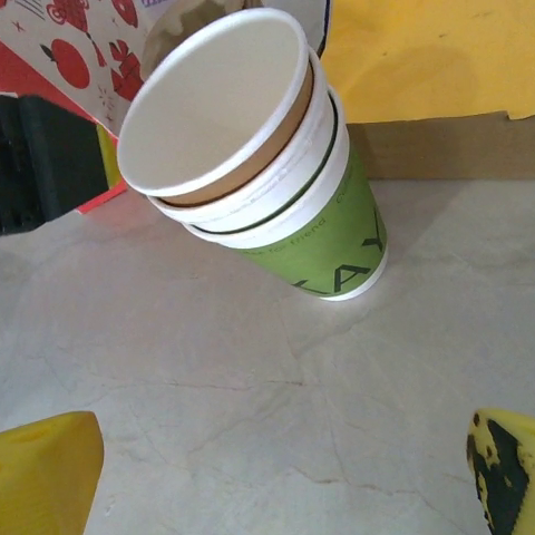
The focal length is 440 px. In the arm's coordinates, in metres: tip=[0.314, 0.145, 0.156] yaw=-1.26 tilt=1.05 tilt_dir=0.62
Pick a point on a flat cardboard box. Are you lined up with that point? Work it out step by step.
Flat cardboard box: pixel (505, 140)
Where the gripper would land if lowered straight down: (428, 476)
Error right in the picture ≈ 0.071 m
Error up in the picture ≈ 0.144 m
Picture right, in the arm's axes = (cos(yaw), sin(yaw)) = (cos(-1.26), sin(-1.26)) = (0.306, -0.952)
Picture up, in the arm's axes = (-sin(yaw), cos(yaw)) = (0.952, 0.306)
Move = error right * picture right + error up * picture up = 0.071 * (0.306, -0.952) + 0.144 * (0.952, 0.306) = (0.159, -0.024) m
New position = tip + move = (0.314, 0.145) + (0.159, -0.024) = (0.473, 0.121) m
Length of the move = sqrt(0.159^2 + (-0.024)^2) = 0.161 m
Lined up (within 0.02 m)? 0.161 >= 0.02, so no
